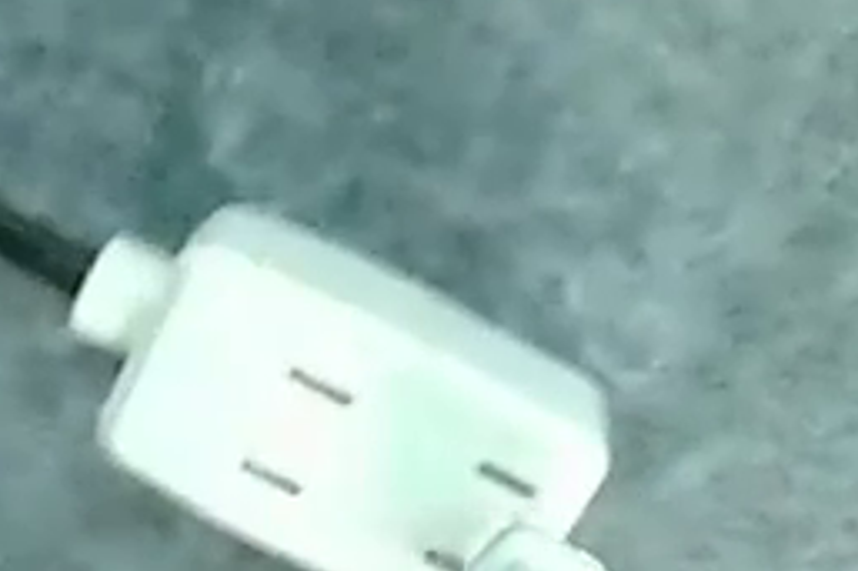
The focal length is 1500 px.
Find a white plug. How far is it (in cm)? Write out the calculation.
Pixel: (328, 409)
Edges: (82, 287), (569, 530)
Span in pixels = √((569 − 82)² + (530 − 287)²) = 544 px
Real span ≈ 5.7 cm
Depth = focal length × real span ÷ span in pixels = 1500 × 5.7 ÷ 544 = 15.7 cm
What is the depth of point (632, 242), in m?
0.166
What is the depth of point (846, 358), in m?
0.171
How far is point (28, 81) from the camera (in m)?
0.160
